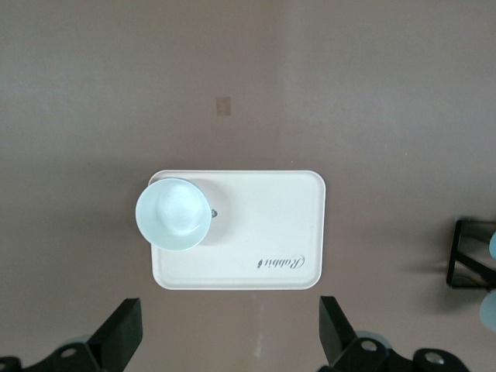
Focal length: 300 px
### What's the along-axis gap between the gripper tips and the white bowl at (174, 214)?
About 34.8cm

### How far back from the lens is the cream tray at (256, 232)?
About 53.8cm

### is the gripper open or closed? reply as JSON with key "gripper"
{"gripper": "open"}

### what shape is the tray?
It's a rectangle with rounded corners.

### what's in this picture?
A pale round dish sits on the left side of a white tray on a grey-brown surface, with black gripper fingers at the bottom and part of a black frame at the right edge.

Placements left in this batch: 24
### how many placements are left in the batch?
There are 24 placements left.

### Give the lateral move that would center the gripper on the white bowl at (174, 214).
11.9cm to the left

